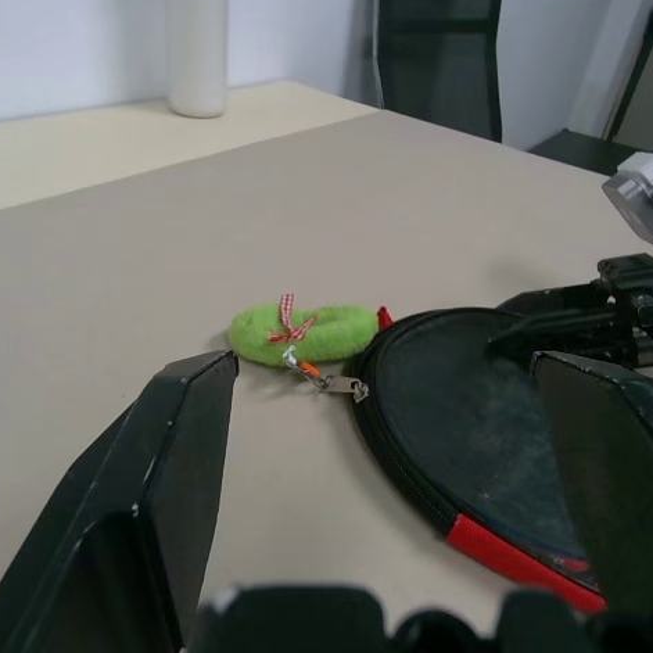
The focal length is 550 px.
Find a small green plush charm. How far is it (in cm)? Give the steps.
Location: (332, 333)
Opposite edges: (227, 334), (377, 321)
Size in the image = √((377 - 227)² + (334 - 321)²) = 151 px
Real size ≈ 8.6 cm
Distance from the camera = focal length · real size / size in the image = 550 · 8.6 / 151 = 31.3 cm
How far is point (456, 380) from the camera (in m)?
0.298
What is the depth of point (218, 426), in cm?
9.0
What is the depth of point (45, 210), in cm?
43.8
